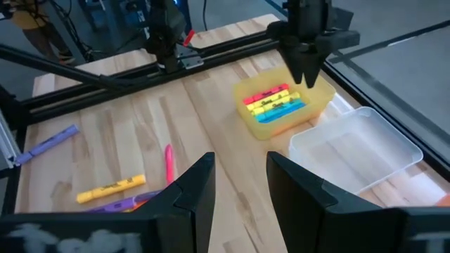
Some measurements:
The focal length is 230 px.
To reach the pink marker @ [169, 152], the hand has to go left.
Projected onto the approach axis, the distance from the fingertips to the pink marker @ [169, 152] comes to 314 millimetres.
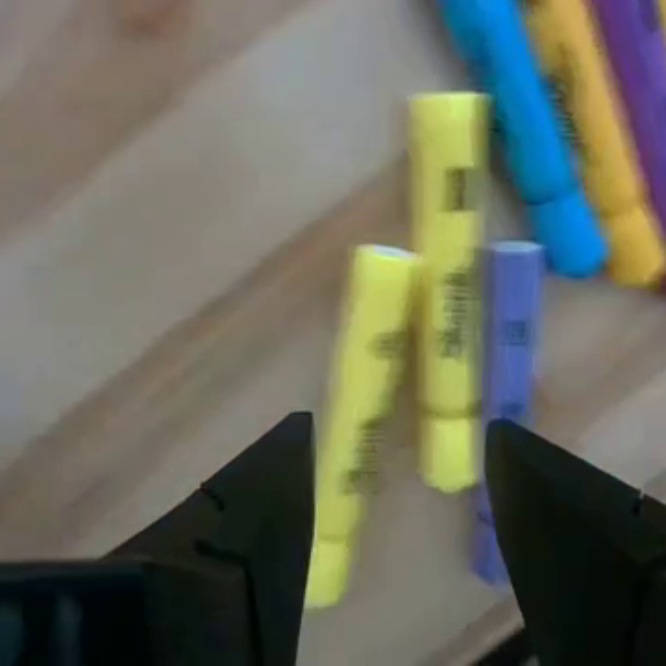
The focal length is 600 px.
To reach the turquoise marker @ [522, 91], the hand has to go right.
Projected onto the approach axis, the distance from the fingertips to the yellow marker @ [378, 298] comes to 59 millimetres.
